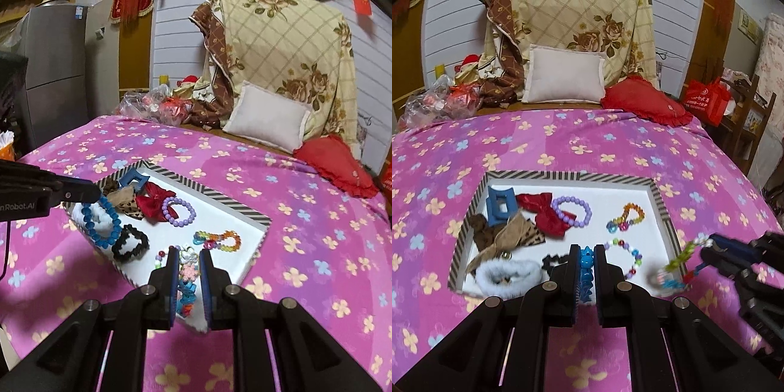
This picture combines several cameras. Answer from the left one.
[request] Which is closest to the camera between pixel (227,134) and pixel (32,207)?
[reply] Pixel (32,207).
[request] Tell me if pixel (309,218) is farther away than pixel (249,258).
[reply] Yes.
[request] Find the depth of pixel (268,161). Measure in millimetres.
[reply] 534 millimetres.
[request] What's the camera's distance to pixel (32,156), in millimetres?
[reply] 536 millimetres.
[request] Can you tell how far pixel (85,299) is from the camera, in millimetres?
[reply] 192 millimetres.
